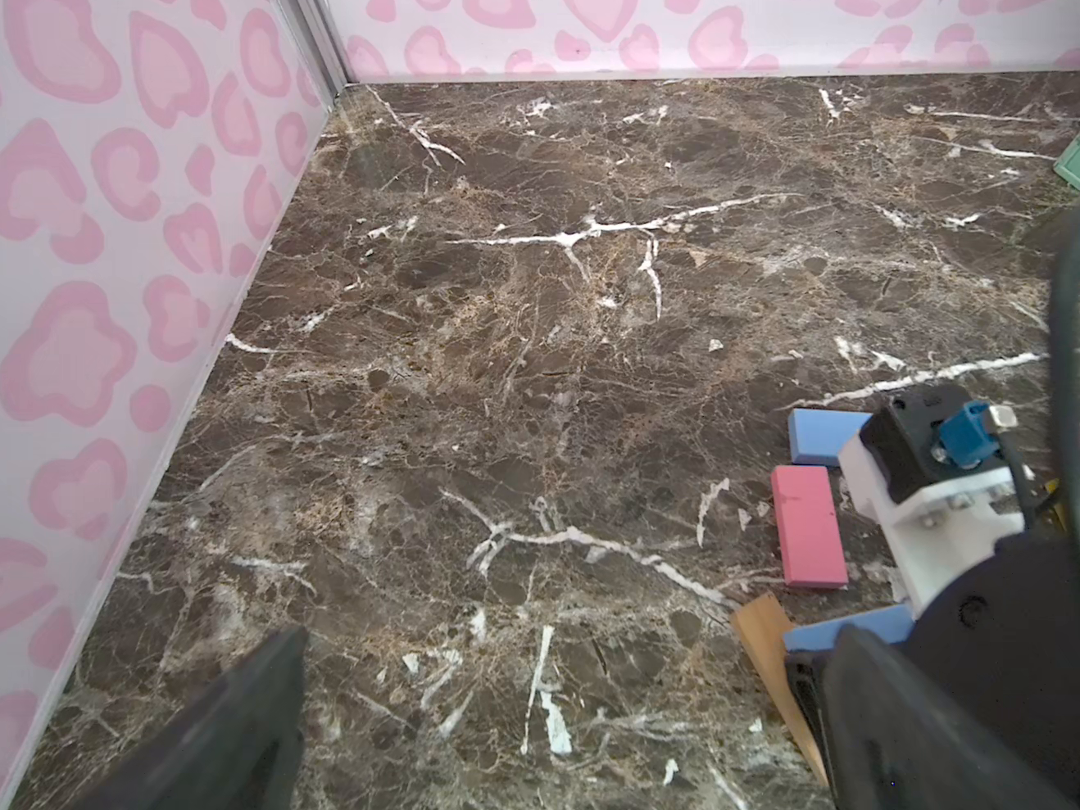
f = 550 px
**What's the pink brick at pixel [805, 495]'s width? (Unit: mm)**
32

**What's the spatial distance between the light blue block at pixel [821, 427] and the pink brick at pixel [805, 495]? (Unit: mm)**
43

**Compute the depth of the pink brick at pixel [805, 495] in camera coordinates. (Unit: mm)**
311

